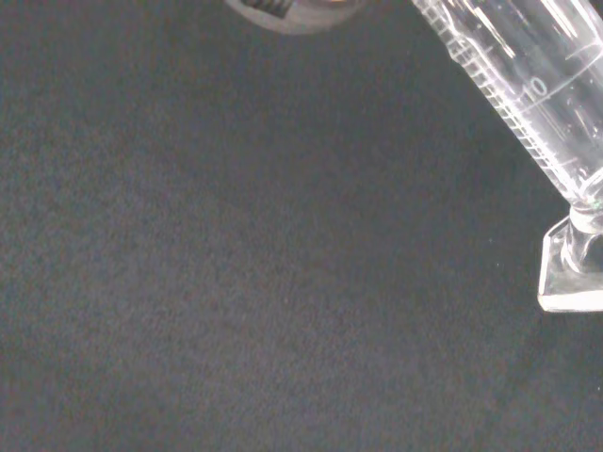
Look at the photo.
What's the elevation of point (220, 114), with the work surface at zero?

0.000 m

